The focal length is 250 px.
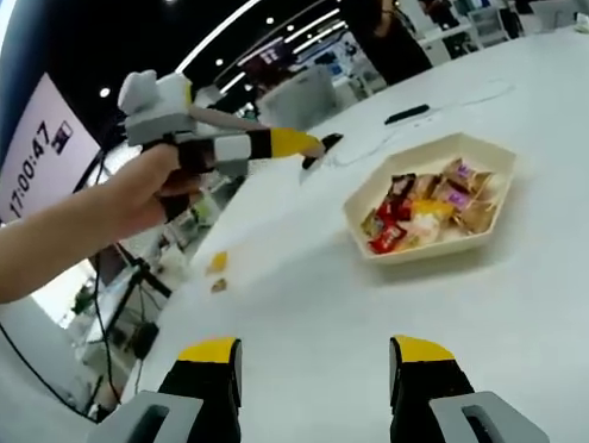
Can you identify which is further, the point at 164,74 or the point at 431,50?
the point at 164,74

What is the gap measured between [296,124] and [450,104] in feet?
3.318

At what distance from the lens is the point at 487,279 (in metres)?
0.154

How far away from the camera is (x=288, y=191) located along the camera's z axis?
0.612m

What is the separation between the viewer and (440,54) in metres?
1.863

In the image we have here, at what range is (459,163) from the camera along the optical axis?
240 mm

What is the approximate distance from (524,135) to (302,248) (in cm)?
37.0

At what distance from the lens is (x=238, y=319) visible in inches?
13.09

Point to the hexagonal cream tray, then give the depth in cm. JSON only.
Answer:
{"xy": [488, 236], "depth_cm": 15.4}

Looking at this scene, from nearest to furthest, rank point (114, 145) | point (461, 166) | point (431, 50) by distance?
1. point (461, 166)
2. point (431, 50)
3. point (114, 145)

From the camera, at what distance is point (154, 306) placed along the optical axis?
0.578 metres

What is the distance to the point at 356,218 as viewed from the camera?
30.9cm

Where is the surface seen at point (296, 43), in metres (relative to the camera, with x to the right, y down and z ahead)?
(-0.033, -3.897, 4.524)

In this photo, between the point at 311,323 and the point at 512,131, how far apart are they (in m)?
0.377

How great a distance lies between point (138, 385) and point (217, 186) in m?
3.636

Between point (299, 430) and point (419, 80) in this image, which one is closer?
point (299, 430)

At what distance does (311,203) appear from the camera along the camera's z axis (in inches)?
18.64

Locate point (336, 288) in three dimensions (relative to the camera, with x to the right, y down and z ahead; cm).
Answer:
(4.5, 7.3, 26.5)
